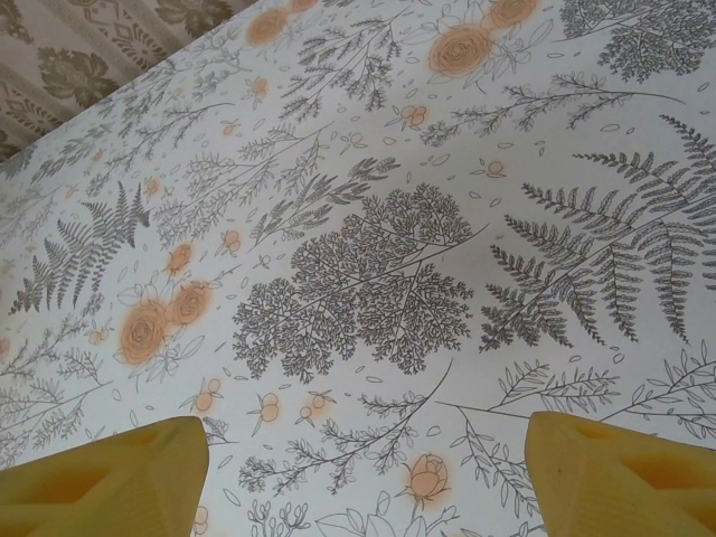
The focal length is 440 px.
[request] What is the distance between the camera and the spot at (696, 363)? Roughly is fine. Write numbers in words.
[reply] Eighteen centimetres.
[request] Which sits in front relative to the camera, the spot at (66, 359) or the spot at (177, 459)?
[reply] The spot at (177, 459).
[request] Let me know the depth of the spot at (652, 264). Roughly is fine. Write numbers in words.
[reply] Nineteen centimetres.
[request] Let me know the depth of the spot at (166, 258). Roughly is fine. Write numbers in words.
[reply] Thirty-two centimetres.
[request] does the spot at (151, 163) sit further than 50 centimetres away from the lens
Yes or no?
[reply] No.
